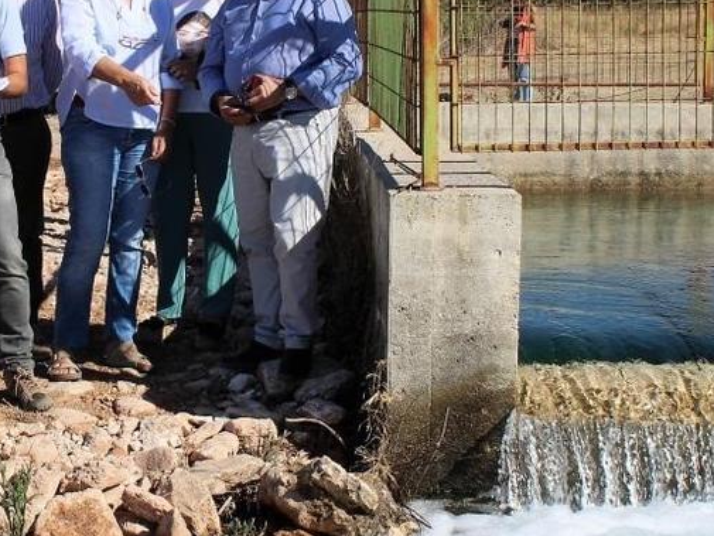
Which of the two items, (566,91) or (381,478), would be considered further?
(566,91)

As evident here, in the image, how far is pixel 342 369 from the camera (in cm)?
677

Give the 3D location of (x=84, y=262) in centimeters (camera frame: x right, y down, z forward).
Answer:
(-115, -2, 683)

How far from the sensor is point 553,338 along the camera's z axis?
7.91 m

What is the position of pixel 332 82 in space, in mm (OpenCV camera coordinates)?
(-93, -708, 6264)

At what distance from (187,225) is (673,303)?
2.81 meters

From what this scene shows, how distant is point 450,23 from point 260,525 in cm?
218

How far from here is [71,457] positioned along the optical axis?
598 centimetres

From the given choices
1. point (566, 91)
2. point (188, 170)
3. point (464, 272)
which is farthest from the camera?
point (566, 91)

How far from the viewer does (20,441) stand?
6045 millimetres

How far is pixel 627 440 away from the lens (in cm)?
641

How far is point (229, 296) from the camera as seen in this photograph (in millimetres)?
7394

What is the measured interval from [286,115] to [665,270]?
388 cm

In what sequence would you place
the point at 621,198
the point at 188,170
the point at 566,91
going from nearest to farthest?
the point at 188,170 < the point at 621,198 < the point at 566,91

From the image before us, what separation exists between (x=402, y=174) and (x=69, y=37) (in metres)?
1.47

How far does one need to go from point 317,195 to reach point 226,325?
1.19 m

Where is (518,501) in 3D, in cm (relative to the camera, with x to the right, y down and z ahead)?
(61, 89, 630)

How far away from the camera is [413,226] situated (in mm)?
5972

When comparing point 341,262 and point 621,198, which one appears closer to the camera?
point 341,262

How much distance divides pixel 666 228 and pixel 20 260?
226 inches

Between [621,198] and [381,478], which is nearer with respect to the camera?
[381,478]

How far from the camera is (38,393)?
21.2 ft

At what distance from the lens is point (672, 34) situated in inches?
444
